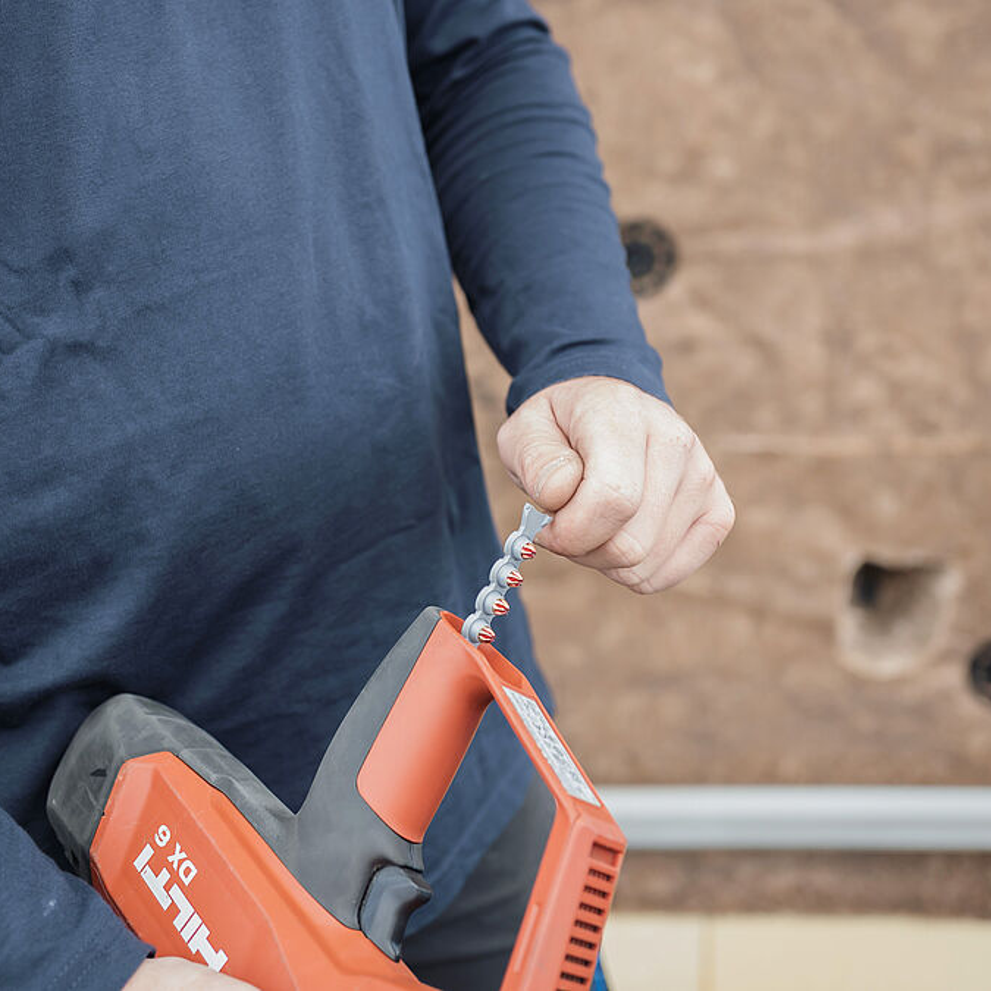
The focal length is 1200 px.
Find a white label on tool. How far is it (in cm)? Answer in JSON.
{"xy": [551, 748], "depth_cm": 50.3}
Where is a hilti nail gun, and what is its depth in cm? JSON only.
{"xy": [347, 824], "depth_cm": 50.5}
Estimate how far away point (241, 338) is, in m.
0.515
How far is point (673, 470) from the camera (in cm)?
52.0
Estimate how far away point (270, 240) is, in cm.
52.2
